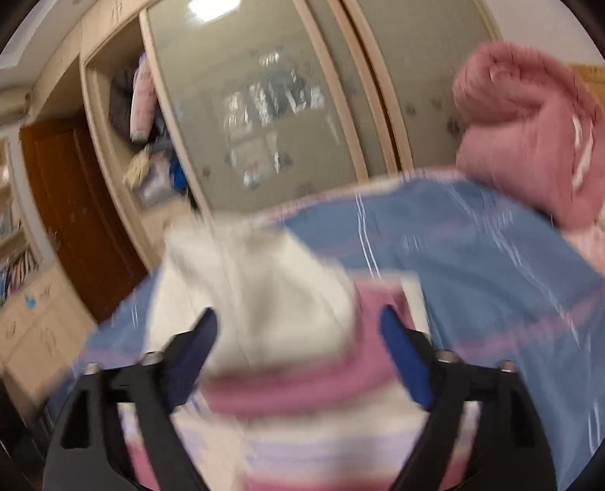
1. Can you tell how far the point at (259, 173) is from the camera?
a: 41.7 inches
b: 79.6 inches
a
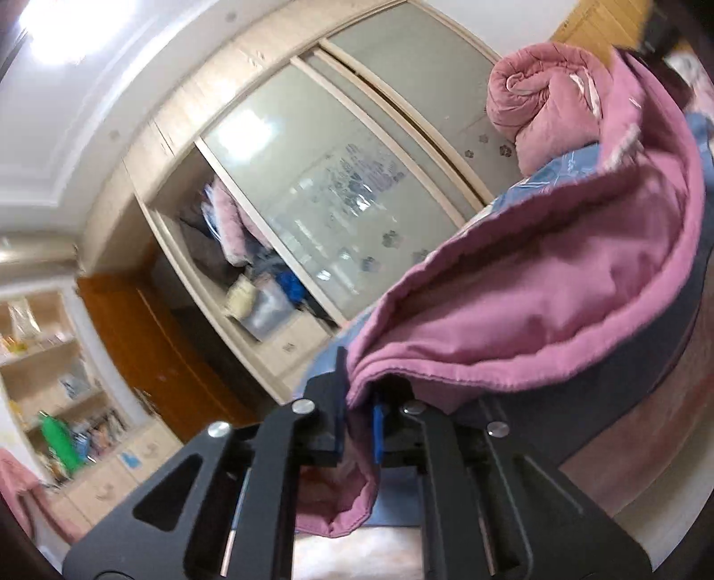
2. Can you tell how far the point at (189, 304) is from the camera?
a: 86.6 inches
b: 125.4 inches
a
